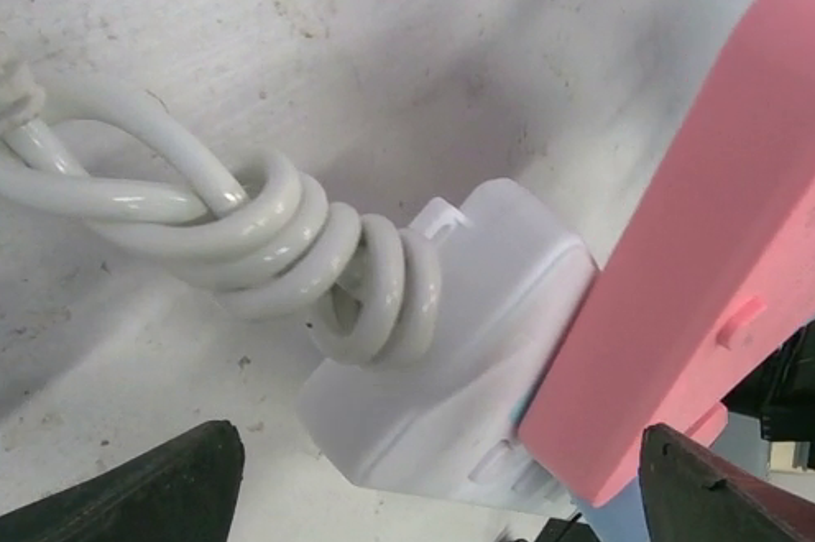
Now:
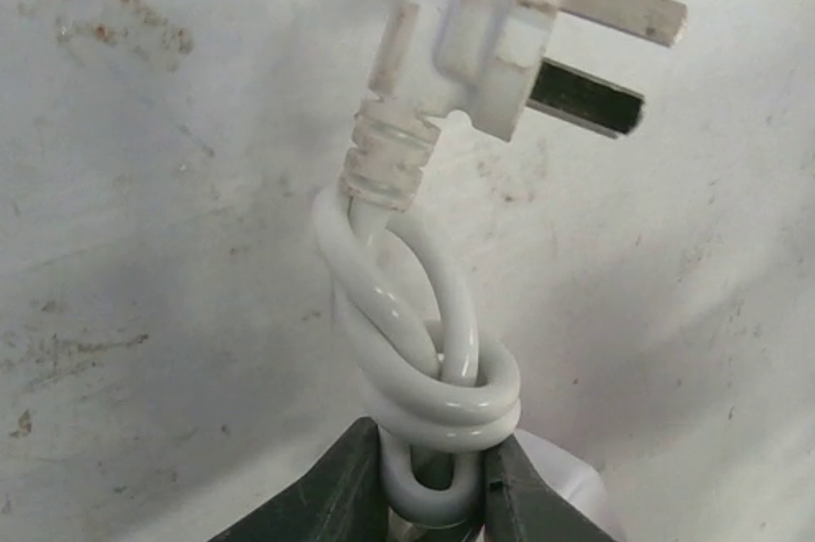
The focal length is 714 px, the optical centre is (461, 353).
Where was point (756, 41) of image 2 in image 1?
out of view
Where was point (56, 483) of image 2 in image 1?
out of view
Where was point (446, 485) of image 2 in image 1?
moved
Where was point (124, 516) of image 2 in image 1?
[30, 356]
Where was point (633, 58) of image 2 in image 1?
out of view
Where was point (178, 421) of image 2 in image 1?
[59, 261]
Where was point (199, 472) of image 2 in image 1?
[90, 309]
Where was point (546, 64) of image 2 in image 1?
out of view
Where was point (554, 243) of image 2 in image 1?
[356, 76]
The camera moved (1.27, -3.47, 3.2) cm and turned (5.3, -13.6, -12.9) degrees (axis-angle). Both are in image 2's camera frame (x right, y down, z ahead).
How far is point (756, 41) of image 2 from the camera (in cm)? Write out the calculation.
Match in image 1: out of view, so can't triangulate
Depth by eye: about 22.2 cm
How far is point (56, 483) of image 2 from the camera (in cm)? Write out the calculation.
Match in image 1: out of view, so can't triangulate
Depth by eye: about 13.6 cm
